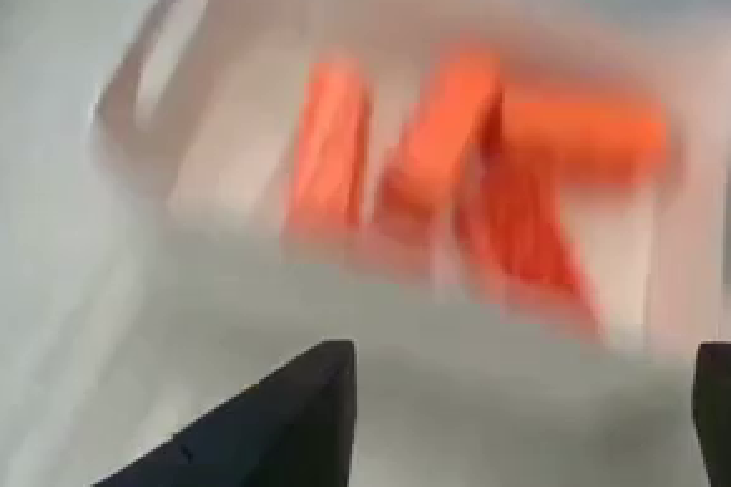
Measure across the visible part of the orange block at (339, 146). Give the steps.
Real span ≈ 2.3 cm
Opposite edges: (298, 143), (366, 149)
Span in pixels = sqrt((366 - 298)^2 + (149 - 143)^2) = 68 px
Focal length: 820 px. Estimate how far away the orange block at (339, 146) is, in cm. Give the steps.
Depth = focal length * real span / span in pixels = 820 * 2.3 / 68 = 27.7 cm
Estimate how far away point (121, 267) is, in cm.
27.2
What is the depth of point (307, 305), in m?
0.266
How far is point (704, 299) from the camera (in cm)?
29.7
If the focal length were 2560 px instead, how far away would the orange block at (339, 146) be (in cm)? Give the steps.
Depth = focal length * real span / span in pixels = 2560 * 2.3 / 68 = 86.6 cm
